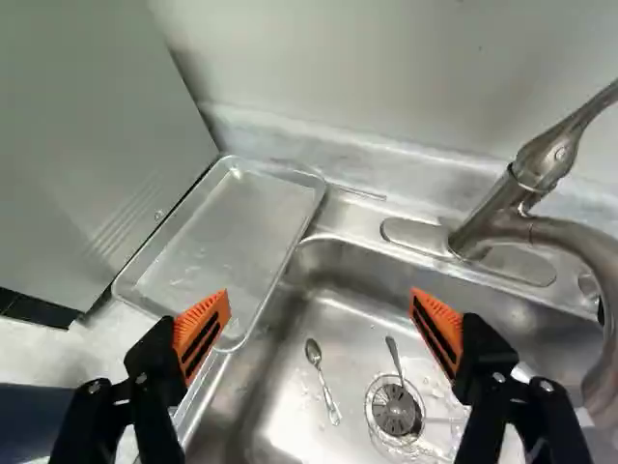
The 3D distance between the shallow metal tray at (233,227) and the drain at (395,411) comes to 47.6cm.
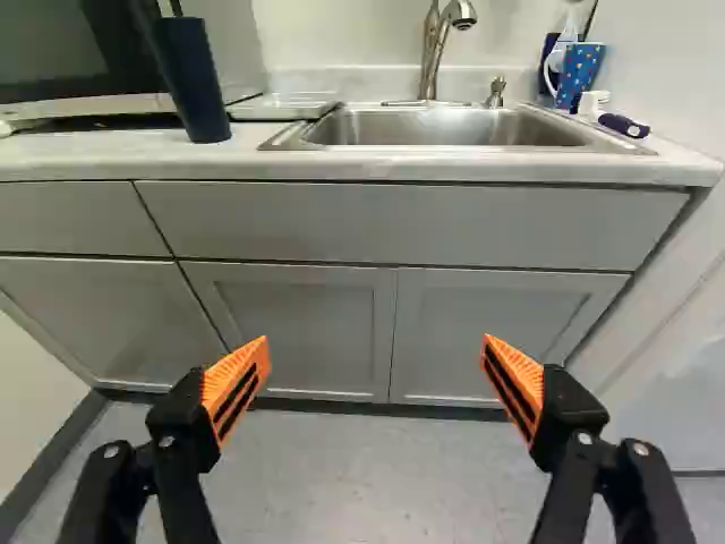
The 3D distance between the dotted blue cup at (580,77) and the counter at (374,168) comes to 67.1cm.
